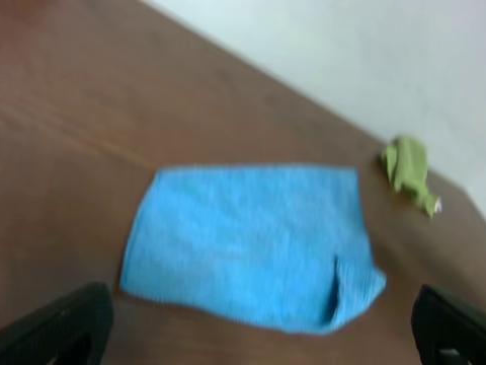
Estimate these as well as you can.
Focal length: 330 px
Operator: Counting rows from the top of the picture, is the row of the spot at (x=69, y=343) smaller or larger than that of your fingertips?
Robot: Larger.
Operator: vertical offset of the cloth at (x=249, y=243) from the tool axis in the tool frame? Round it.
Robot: Down by 12 centimeters.
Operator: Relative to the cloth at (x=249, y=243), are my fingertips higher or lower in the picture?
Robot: Lower.
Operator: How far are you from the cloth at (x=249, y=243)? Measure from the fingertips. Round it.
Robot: 23 centimeters.
